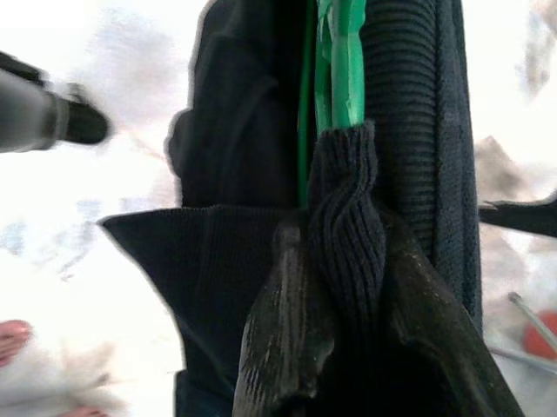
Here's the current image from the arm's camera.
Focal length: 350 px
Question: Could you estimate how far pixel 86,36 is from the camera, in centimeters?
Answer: 58.9 cm, roughly.

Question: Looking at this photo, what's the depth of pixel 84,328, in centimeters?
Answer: The depth is 71.0 cm.

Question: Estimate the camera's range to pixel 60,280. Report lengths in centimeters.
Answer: 67.4 cm or so.

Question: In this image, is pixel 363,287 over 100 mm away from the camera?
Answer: No

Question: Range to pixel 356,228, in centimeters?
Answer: Estimated at 6.2 cm.

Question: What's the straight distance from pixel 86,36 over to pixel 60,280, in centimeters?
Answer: Looks like 45.0 cm.

